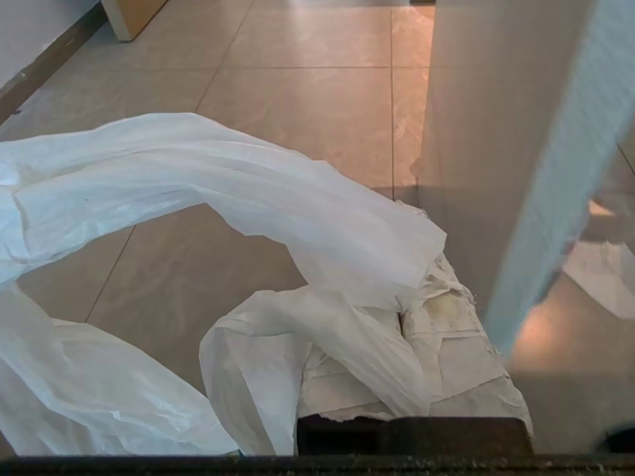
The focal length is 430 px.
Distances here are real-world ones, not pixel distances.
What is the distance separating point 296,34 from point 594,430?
1618 millimetres

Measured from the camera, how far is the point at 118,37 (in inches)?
68.17

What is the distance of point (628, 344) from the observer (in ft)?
2.599

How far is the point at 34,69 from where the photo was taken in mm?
1530

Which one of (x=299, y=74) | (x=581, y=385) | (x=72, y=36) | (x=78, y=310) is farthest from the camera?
(x=72, y=36)

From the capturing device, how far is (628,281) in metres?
0.870

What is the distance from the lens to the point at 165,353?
2.661ft

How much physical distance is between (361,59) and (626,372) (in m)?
1.246

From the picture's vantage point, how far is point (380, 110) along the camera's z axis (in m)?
1.288

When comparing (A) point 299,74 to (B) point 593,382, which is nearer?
(B) point 593,382

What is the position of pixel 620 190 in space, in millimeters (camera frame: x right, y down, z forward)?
(765, -120, 1017)

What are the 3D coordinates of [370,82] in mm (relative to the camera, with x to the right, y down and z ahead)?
(175, -516, 1407)

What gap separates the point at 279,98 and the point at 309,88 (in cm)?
10.9

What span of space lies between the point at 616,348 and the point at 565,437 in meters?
0.216

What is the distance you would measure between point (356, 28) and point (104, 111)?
0.980 m

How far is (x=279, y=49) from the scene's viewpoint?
1610 millimetres

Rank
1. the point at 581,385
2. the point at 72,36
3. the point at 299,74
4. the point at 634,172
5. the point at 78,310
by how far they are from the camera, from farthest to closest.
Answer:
the point at 72,36, the point at 299,74, the point at 634,172, the point at 78,310, the point at 581,385

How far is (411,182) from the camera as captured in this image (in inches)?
41.98

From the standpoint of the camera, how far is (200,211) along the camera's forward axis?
3.469ft

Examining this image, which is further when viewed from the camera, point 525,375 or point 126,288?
point 126,288

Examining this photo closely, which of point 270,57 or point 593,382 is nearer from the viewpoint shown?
point 593,382

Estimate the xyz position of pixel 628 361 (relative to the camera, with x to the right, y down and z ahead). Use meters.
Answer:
(0.600, 0.239, 0.774)

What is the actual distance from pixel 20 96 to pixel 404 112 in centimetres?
125.6
